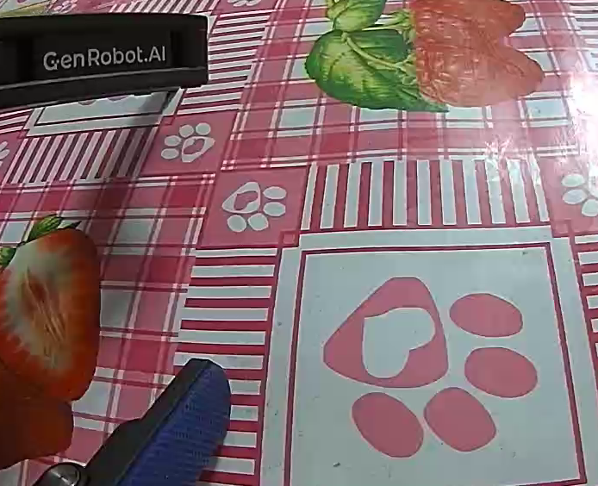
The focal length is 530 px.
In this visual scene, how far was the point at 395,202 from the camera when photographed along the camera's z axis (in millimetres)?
141

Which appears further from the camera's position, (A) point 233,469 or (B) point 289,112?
(B) point 289,112

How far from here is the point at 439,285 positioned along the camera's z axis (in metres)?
0.124

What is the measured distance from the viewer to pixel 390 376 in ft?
0.375

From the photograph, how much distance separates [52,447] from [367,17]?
0.184 metres

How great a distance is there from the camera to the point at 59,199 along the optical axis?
0.171 m

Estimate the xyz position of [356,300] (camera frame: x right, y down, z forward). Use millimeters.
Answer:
(14, 14, 127)

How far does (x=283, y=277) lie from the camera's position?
0.136 m

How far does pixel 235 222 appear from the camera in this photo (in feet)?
0.490

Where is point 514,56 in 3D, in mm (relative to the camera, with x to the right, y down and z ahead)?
(73, -66, 167)

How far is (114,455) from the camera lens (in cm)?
8.3

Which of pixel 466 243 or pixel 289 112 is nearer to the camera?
pixel 466 243

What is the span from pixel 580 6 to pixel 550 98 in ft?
0.211

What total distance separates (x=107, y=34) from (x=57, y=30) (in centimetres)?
1.6

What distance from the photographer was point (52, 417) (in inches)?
4.98

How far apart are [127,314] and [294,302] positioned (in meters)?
0.047

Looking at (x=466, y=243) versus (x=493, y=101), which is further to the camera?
(x=493, y=101)

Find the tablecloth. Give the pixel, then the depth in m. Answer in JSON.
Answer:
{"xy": [445, 142], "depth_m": 0.150}
